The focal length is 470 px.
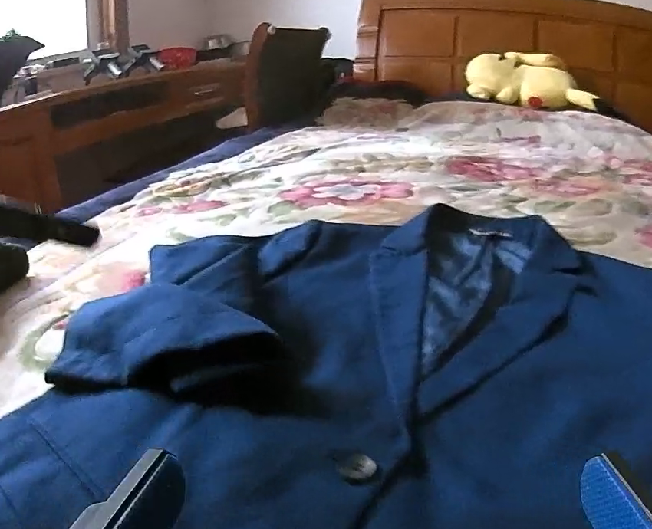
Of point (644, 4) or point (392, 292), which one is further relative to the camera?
point (644, 4)

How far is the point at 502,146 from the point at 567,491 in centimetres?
119.0

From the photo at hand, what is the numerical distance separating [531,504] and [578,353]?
0.454ft

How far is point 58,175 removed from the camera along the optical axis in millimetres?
1261

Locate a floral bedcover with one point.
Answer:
[541,165]

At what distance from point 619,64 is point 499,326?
68.17 inches

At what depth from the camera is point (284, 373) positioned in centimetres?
29.9

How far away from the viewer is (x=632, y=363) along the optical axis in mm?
266

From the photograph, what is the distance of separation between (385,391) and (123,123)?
144.0 cm

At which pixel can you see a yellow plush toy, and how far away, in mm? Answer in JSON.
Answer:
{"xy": [521, 81], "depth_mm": 1527}

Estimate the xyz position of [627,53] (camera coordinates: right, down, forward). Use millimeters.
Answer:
(1099, -847, 1483)

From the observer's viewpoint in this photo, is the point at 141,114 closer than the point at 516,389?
No

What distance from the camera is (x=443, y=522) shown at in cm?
18.6

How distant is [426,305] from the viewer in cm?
36.7

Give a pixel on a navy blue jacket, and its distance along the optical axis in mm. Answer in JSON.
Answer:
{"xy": [464, 411], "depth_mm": 257}

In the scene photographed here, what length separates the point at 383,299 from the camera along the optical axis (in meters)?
0.379

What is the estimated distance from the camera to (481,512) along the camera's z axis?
0.188 metres

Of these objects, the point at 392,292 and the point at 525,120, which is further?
the point at 525,120

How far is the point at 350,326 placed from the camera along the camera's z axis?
34.9 cm

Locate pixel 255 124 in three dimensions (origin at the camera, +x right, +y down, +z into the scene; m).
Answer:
(-0.208, -0.405, 1.372)

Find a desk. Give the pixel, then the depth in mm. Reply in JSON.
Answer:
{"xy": [119, 119], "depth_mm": 1414}
